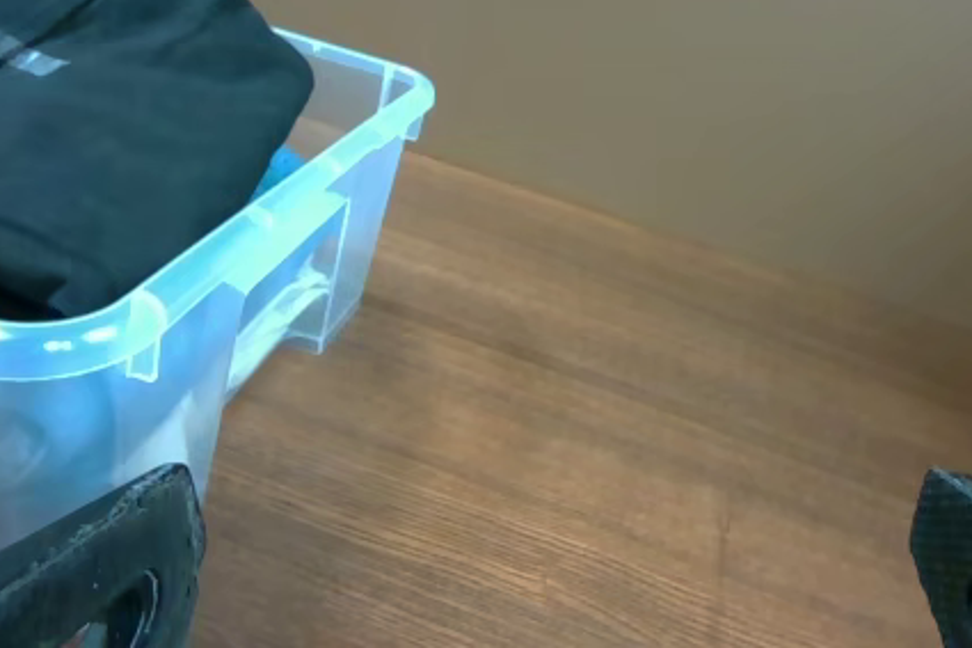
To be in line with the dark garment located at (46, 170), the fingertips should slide 16.9 cm left.
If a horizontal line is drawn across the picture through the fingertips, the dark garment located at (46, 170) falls above it.
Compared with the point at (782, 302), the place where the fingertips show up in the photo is lower.
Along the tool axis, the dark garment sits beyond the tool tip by 14.7 cm.
